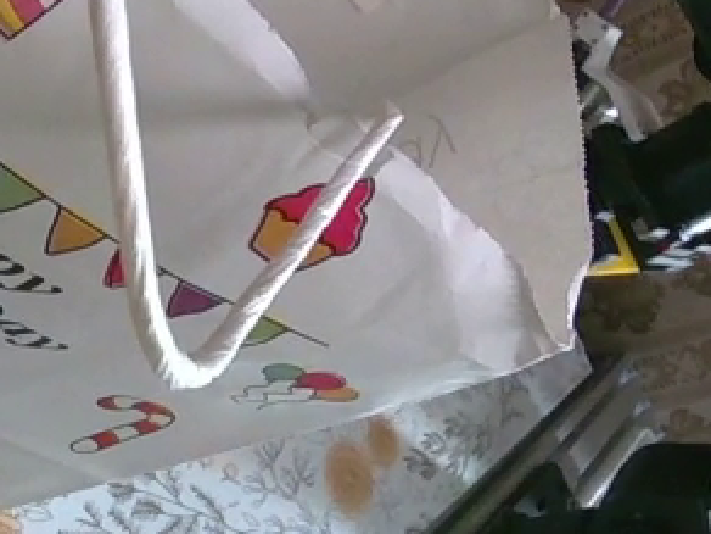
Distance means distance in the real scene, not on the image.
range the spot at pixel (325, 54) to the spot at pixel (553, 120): 3.2 inches
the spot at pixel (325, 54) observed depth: 11.6 inches
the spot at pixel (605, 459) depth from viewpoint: 31.3 inches
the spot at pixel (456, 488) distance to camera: 24.6 inches
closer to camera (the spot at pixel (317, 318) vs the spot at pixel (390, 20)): the spot at pixel (317, 318)
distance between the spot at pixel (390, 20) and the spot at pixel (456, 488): 15.9 inches
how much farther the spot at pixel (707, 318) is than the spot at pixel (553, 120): 23.7 inches
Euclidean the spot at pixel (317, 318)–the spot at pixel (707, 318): 28.4 inches
